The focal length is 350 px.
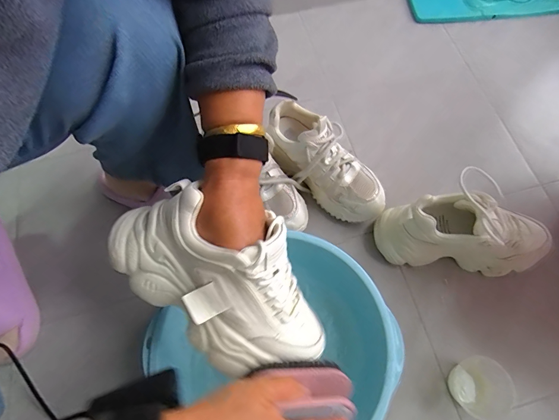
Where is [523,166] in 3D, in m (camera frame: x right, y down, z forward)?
(0.449, -0.080, 0.607)

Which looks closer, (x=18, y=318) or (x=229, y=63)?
(x=229, y=63)

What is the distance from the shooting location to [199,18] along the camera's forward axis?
0.30 m

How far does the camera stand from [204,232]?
33.2cm

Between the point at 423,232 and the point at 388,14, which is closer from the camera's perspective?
the point at 423,232

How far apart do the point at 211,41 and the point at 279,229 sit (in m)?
0.17

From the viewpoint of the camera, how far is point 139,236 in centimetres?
35.6

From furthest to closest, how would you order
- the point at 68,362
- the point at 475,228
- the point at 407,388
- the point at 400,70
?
the point at 400,70 > the point at 68,362 > the point at 407,388 > the point at 475,228

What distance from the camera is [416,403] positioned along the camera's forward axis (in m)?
0.48

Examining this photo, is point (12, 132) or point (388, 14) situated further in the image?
point (388, 14)

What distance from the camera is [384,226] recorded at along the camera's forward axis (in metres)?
0.52

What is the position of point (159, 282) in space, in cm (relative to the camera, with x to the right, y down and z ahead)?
(-11.7, 7.1, 35.4)

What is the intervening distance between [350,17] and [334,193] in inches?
19.33

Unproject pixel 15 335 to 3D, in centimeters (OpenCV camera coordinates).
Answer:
(-37.3, 17.9, 52.7)

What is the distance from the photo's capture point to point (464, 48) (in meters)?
0.73

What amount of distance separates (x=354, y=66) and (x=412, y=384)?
61.5cm

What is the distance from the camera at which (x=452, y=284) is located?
53.9cm

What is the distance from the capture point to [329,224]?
592mm

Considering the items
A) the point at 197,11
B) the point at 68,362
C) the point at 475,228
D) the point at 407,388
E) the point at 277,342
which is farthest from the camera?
the point at 68,362

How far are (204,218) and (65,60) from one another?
16.0cm

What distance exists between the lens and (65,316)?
580mm

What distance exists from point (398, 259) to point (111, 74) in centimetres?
44.0

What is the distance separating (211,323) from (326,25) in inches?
27.36
